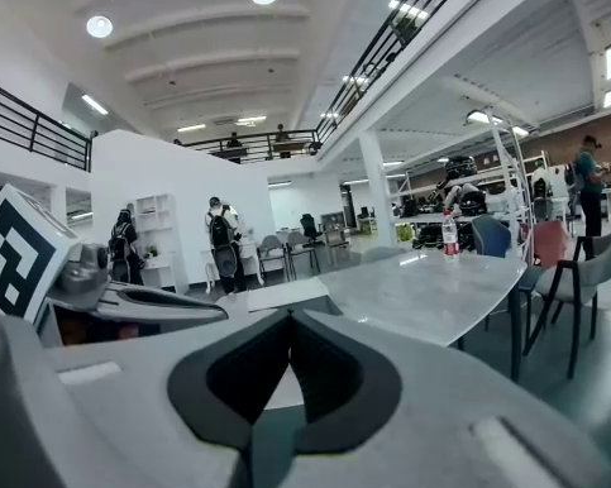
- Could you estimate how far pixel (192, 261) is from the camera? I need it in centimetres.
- 333.3 cm
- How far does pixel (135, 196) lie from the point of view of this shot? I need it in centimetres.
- 282.1 cm
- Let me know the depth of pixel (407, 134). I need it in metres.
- 3.611 m
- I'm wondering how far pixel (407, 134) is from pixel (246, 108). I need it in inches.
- 216.7 in
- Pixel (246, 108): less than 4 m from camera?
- No
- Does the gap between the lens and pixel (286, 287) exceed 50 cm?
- Yes
